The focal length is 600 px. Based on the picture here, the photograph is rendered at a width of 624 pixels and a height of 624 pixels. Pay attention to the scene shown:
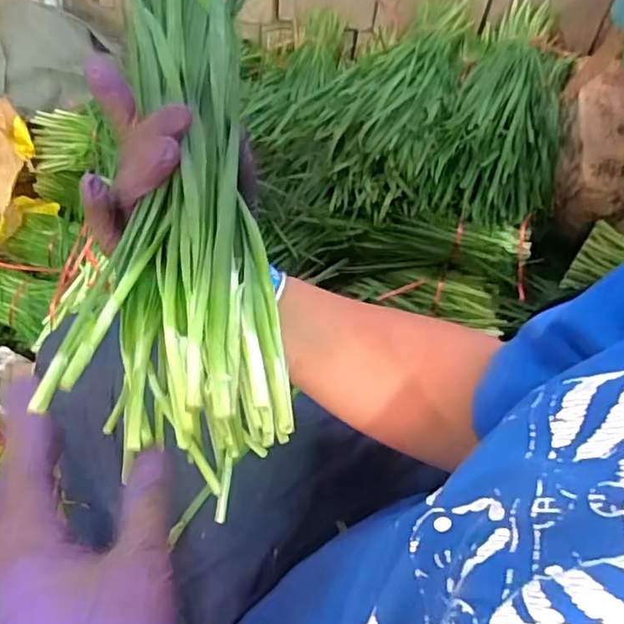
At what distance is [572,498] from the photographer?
210 millimetres

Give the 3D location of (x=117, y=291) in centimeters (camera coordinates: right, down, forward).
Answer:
(-9.8, -1.0, 28.7)

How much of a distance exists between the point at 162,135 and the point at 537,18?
998mm

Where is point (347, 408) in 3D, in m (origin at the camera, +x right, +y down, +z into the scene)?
(0.020, 0.063, 0.385)

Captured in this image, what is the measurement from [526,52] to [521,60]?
3.4 cm

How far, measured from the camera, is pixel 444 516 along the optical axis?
0.851 feet

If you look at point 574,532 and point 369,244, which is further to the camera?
point 369,244

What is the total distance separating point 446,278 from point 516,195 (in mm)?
166

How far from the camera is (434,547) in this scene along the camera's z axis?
0.848 ft

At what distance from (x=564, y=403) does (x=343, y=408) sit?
0.556ft

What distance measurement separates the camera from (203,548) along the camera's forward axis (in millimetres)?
411

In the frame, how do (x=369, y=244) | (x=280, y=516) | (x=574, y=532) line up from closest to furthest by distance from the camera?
(x=574, y=532) < (x=280, y=516) < (x=369, y=244)

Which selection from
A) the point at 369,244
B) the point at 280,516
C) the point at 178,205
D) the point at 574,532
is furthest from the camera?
the point at 369,244

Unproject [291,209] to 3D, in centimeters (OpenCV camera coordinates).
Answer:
(-3.5, -14.0, 85.6)

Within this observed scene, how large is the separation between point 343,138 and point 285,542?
72.7cm

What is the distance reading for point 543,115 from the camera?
111.8 centimetres

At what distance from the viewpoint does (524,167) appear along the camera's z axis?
3.321 feet

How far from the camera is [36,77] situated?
1.18 m

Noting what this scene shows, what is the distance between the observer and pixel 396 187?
3.115ft

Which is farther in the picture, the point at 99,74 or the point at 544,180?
the point at 544,180

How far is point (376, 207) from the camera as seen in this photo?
0.95 meters

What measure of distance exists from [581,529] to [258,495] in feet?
0.84

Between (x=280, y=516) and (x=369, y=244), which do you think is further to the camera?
(x=369, y=244)
